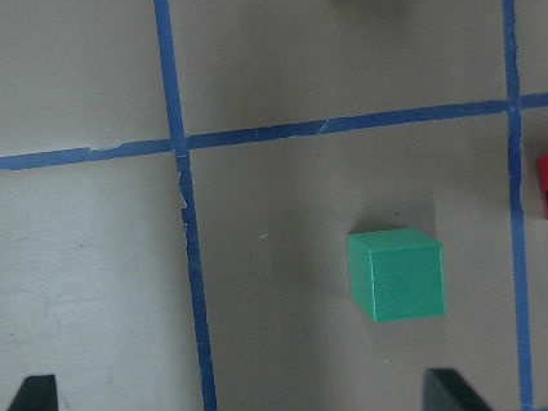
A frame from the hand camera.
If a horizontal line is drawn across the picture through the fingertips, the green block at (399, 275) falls above it.
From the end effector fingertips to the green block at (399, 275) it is 26.5 cm.
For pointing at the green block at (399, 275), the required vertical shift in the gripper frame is down.
